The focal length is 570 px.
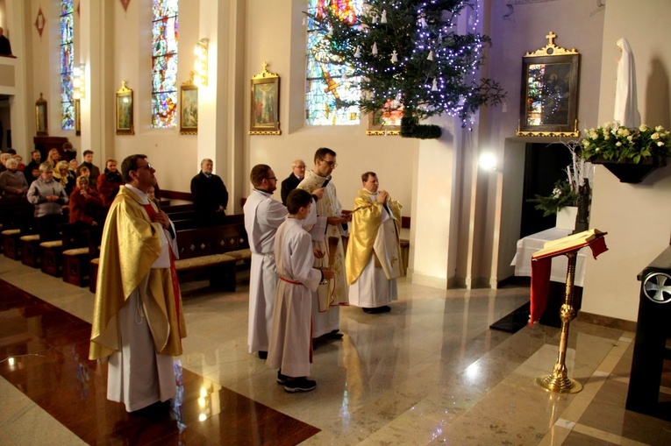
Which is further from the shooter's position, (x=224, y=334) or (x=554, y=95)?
(x=554, y=95)

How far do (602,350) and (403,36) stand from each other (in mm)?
4216

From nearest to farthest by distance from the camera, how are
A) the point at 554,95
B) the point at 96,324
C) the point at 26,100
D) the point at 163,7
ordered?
the point at 96,324, the point at 554,95, the point at 163,7, the point at 26,100

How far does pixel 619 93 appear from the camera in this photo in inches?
218

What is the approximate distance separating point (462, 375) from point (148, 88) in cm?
1221

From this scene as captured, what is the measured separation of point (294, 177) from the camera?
697 centimetres

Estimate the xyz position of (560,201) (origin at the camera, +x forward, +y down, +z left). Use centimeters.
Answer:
(738, -27, -291)

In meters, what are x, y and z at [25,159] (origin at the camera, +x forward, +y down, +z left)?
(18.11, -2.00, 9.81)

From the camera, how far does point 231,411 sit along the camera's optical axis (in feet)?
14.0

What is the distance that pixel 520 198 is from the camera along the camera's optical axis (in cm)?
901

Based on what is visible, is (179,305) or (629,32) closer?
(179,305)

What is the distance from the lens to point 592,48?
744 cm

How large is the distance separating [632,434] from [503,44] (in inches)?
233

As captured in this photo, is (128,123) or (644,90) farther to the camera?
(128,123)

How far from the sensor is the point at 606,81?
19.6ft

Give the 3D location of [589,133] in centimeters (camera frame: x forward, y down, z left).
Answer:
(548, -86, -244)

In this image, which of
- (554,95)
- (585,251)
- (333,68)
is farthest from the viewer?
(333,68)

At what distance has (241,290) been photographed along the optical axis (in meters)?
8.11

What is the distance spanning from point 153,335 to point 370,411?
167 cm

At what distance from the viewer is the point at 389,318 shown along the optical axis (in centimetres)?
678

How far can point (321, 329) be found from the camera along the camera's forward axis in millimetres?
5789

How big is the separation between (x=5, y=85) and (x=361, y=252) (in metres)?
15.7

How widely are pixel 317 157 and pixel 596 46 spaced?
4291 millimetres
